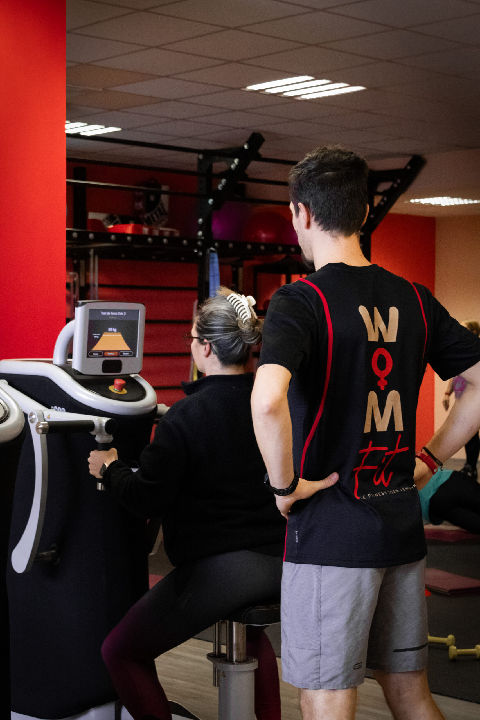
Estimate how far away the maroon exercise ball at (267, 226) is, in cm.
753.5
